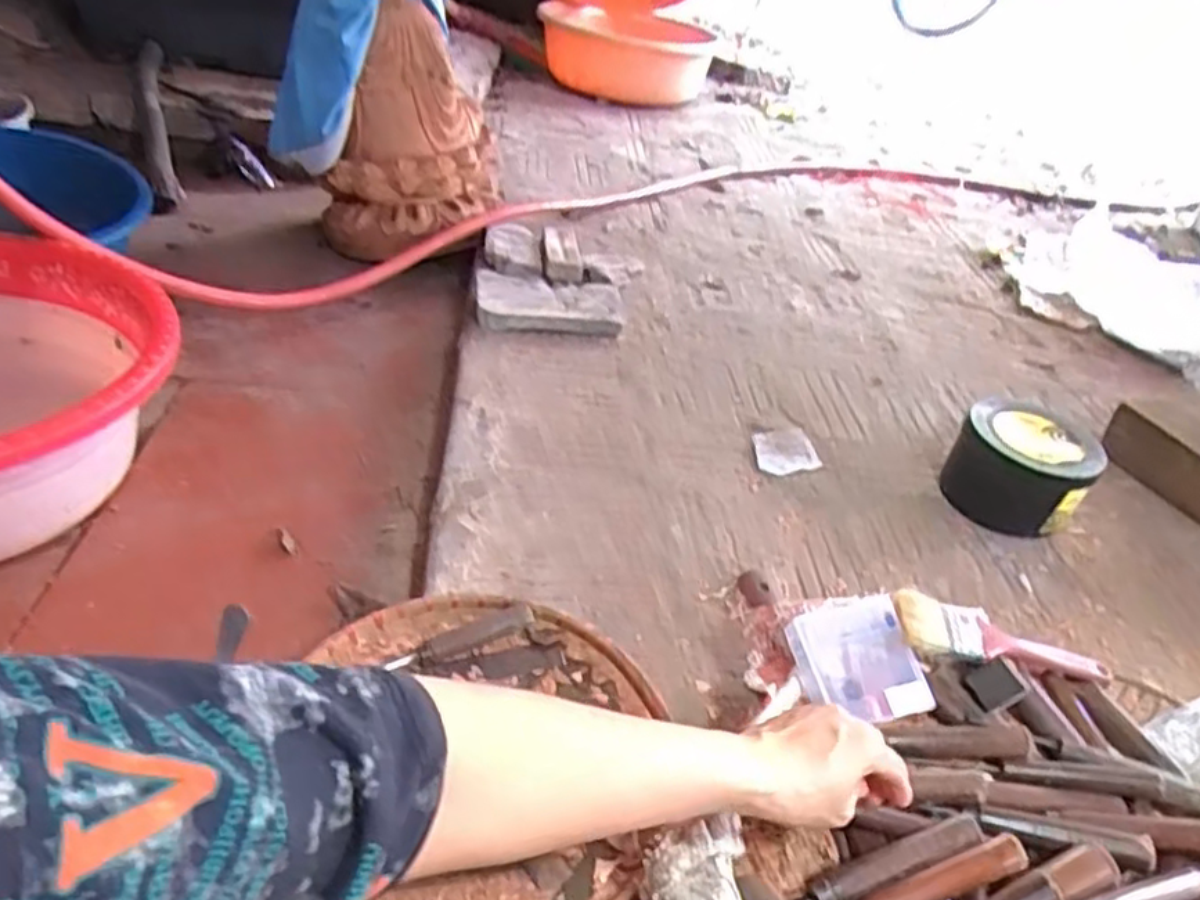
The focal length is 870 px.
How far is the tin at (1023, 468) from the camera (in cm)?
97.5
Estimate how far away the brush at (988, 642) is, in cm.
65.7
